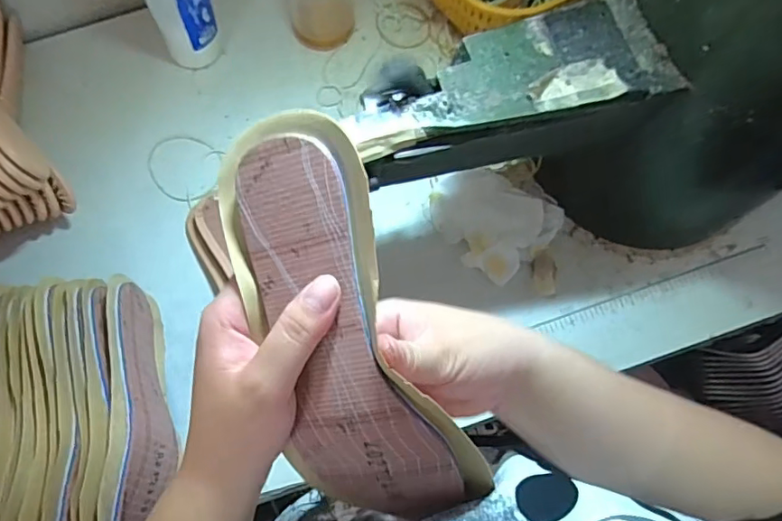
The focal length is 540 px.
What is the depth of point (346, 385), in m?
0.256
